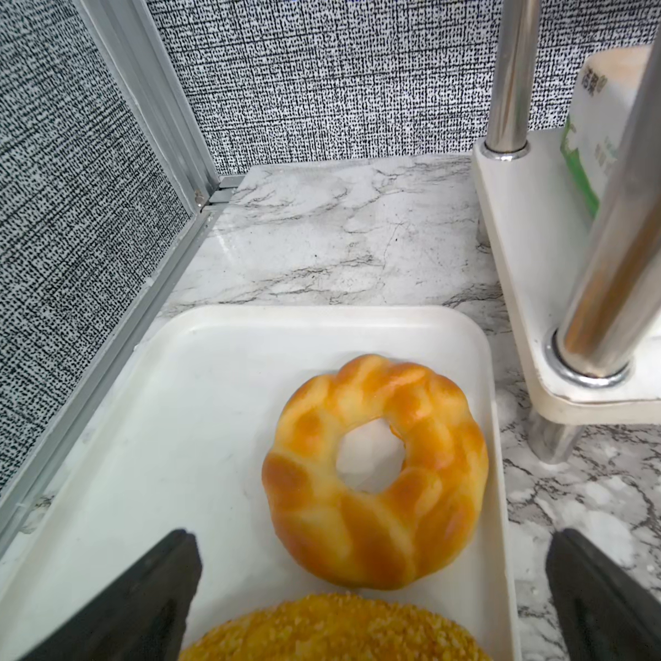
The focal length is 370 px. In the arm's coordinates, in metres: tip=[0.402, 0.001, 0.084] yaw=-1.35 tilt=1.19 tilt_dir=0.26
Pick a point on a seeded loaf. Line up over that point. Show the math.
Seeded loaf: pixel (334, 629)
Where the gripper would land: (381, 587)
Offset right in the picture ~ -0.015 m
Offset up in the picture ~ -0.013 m
Picture right, in the arm's axes = (cos(yaw), sin(yaw)) = (cos(-1.35), sin(-1.35)) = (0.219, -0.976)
Picture up, in the arm's axes = (-sin(yaw), cos(yaw)) = (0.976, 0.219)
Move = offset right * picture right + offset up * picture up = -0.015 * (0.219, -0.976) + (-0.013) * (0.976, 0.219) = (-0.016, 0.012) m
New position = tip + move = (0.402, 0.001) + (-0.016, 0.012) = (0.386, 0.013) m
Length of the move = sqrt((-0.016)**2 + 0.012**2) = 0.02000 m
Already lined up (within 0.02 m)? 0.02000 >= 0.02, so no
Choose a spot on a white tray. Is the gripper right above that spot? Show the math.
White tray: pixel (190, 400)
Where the gripper would land: (381, 587)
Offset right in the picture ~ -0.116 m
Offset up in the picture ~ 0.097 m
Picture right, in the arm's axes = (cos(yaw), sin(yaw)) = (cos(-1.35), sin(-1.35)) = (0.219, -0.976)
Picture up, in the arm's axes = (-sin(yaw), cos(yaw)) = (0.976, 0.219)
Move = offset right * picture right + offset up * picture up = -0.116 * (0.219, -0.976) + 0.097 * (0.976, 0.219) = (0.069, 0.134) m
New position = tip + move = (0.402, 0.001) + (0.069, 0.134) = (0.471, 0.135) m
Length of the move = sqrt(0.069**2 + 0.134**2) = 0.151 m
Lined up (within 0.02 m)? 0.151 >= 0.02, so no
